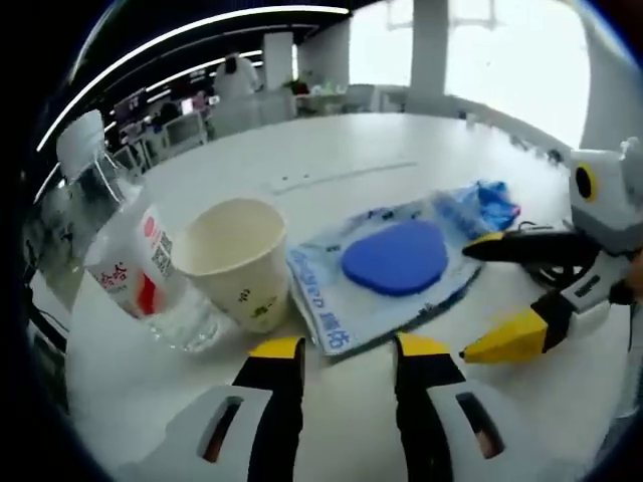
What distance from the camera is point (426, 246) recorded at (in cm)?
19.6

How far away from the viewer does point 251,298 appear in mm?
109

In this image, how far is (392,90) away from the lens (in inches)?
88.07

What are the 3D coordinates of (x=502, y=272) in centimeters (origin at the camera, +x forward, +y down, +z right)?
(18.3, 2.8, 17.4)

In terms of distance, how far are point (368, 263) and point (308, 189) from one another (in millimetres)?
171

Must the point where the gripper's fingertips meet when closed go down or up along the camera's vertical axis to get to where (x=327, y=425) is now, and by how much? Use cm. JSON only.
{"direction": "down", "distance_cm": 6.1}

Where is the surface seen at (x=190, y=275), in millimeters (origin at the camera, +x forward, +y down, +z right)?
(86, 14, -76)

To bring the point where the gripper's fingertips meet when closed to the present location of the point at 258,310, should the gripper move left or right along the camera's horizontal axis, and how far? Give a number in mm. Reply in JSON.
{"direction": "left", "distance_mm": 49}

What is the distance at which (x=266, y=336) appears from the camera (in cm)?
14.3

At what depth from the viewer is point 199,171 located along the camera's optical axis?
40.4cm

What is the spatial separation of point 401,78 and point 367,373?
353.7 cm

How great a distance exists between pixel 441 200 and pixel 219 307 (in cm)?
25.5

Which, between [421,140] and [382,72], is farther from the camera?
[382,72]

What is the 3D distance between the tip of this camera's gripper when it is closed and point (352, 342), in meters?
0.01

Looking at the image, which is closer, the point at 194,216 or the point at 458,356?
the point at 458,356

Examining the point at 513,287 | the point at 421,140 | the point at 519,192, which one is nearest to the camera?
the point at 513,287

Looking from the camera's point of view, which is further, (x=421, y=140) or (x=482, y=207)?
(x=421, y=140)

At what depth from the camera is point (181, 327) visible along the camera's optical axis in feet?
0.46

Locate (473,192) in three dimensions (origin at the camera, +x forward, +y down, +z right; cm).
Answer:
(22.0, -6.7, 16.0)

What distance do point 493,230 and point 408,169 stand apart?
20.3cm

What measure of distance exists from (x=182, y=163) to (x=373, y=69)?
372.5 cm

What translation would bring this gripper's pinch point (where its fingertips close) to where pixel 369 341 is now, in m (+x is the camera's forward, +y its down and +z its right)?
(0.018, 0.018, 0.021)

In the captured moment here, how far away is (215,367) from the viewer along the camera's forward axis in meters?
0.12

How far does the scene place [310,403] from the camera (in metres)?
0.11

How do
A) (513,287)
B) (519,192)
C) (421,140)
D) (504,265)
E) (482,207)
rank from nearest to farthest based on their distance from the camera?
(513,287), (504,265), (482,207), (519,192), (421,140)

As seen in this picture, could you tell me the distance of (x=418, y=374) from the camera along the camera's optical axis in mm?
72

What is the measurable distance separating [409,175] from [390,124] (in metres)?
0.48
